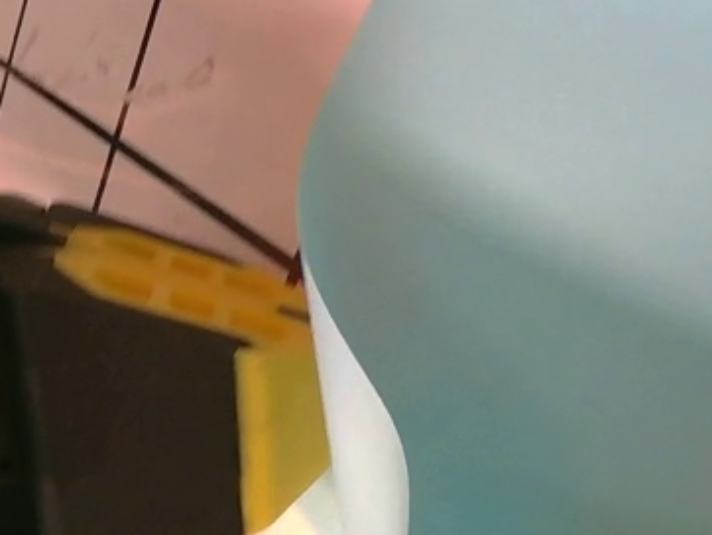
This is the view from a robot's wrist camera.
Depth comparison of the sheet @ column 687, row 240 and point column 252, row 179: the farther is point column 252, row 179.
Ranking point column 233, row 73 and point column 335, row 364 by depth, the farther comes out as point column 233, row 73.
As the crow flies, the sheet @ column 687, row 240 to point column 4, row 433 is 11.2 cm.
Point column 252, row 179 and point column 2, row 384 sit about 9.0 cm from each other.
The distance between the lens and point column 4, row 433 is 12.5 cm.
